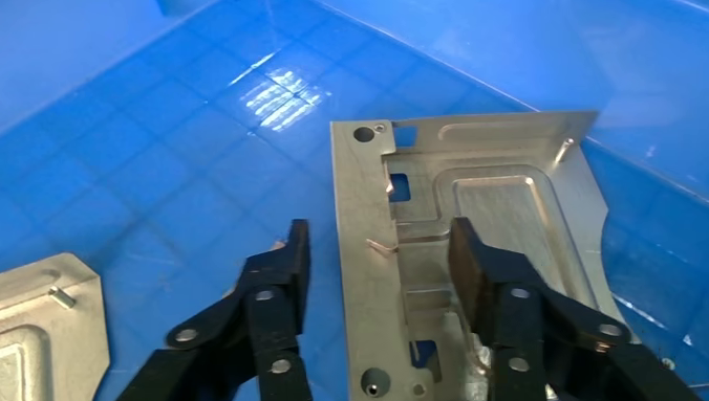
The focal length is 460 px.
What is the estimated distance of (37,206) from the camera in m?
0.309

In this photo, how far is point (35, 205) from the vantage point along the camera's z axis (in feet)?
1.013

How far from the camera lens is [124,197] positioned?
12.23 inches

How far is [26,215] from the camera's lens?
305mm

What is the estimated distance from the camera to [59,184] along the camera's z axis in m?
0.319

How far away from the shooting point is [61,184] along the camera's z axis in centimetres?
31.9

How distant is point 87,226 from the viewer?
298 millimetres
